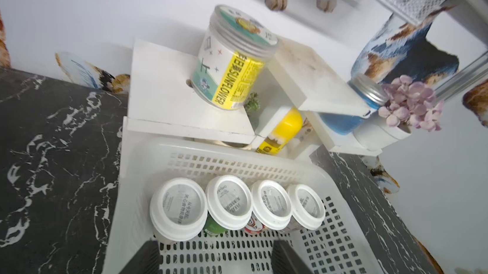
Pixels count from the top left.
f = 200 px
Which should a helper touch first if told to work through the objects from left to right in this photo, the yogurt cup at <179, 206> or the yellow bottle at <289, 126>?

The yogurt cup.

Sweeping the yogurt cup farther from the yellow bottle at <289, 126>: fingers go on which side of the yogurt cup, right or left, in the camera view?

Right.

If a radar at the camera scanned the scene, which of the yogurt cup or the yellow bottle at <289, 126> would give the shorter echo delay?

The yogurt cup.

